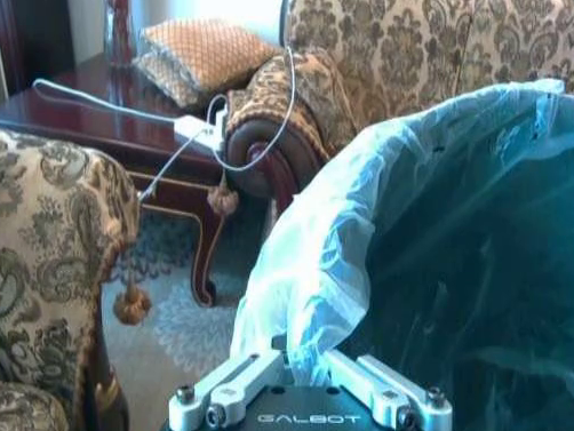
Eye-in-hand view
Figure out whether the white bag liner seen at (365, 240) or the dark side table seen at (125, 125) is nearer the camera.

white bag liner

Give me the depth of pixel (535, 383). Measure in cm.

26.4

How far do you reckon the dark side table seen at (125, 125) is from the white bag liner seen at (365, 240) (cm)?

131.6

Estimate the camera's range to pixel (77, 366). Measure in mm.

672

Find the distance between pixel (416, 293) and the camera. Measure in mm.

256

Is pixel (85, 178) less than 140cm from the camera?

Yes

